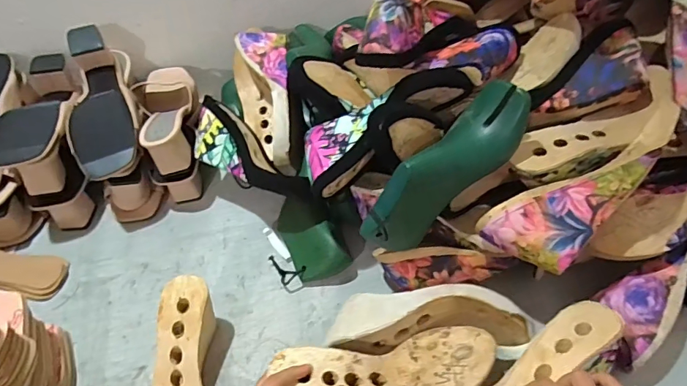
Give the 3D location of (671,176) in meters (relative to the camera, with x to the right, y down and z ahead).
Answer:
(0.382, -0.019, 0.535)

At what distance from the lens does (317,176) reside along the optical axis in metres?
0.54

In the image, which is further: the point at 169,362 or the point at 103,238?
the point at 103,238

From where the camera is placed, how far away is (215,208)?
736 millimetres

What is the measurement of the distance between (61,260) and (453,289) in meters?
0.57

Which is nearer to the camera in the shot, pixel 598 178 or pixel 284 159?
pixel 598 178

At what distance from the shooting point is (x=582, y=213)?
47.4 centimetres

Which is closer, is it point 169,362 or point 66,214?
point 169,362

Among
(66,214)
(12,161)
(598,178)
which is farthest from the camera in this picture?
(66,214)

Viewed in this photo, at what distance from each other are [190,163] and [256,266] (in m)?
0.18

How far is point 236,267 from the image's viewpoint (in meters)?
0.66

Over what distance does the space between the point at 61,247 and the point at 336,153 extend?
18.89 inches

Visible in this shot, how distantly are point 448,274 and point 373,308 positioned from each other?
0.10 meters

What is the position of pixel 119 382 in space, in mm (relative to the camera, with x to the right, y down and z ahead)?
(-275, 233, 566)

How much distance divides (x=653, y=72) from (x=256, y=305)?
1.923 ft

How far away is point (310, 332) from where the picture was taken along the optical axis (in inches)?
23.37

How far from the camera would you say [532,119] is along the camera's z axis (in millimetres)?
560

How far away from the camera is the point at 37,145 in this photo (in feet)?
2.06

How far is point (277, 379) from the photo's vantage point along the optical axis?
454 mm

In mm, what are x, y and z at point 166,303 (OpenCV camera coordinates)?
(-209, 131, 544)

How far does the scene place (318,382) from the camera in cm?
46.8

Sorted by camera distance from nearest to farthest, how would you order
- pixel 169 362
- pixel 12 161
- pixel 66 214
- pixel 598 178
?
pixel 598 178
pixel 169 362
pixel 12 161
pixel 66 214

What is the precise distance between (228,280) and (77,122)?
0.36 meters
